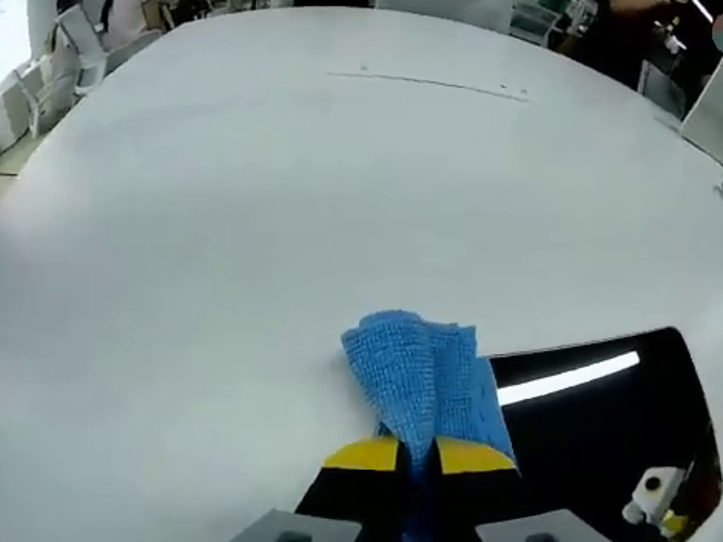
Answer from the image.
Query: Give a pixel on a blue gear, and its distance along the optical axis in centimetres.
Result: This photo doesn't show any blue gear.
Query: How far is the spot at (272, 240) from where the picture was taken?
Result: 18.6 centimeters.
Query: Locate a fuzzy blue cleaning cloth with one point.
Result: (420, 376)
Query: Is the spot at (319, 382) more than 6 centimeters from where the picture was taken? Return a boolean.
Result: True
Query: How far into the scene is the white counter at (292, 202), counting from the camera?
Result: 20.6 centimeters.
